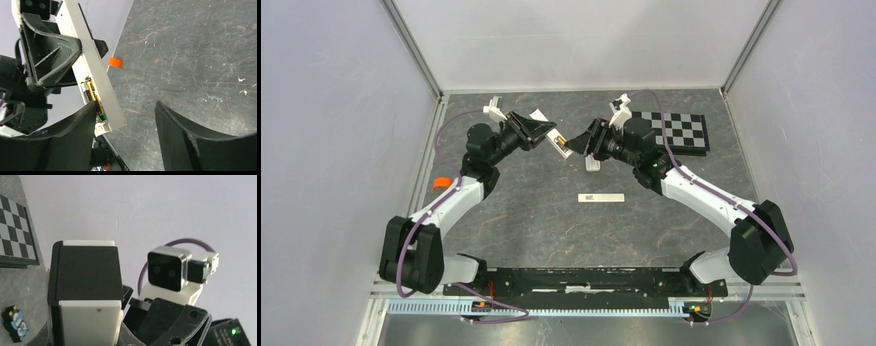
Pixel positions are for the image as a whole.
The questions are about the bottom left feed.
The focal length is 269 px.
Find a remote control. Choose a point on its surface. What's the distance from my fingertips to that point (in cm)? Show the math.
Where the fingertips would meet: pixel (86, 320), depth ≈ 14.9 cm
Remote control: pixel (86, 323), depth ≈ 9.0 cm
Ahead = object depth − fingertip depth = 9.0 − 14.9 = -5.9 cm
Right of the fingertips ≈ 0.1 cm
Down from the fingertips ≈ -0.6 cm
Total distance = √(ahead² + right² + down²) = √((-5.9)² + 0.1² + (-0.6)²) = 5.9 cm
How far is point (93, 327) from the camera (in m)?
0.092
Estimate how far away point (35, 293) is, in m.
0.720
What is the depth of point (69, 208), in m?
0.831
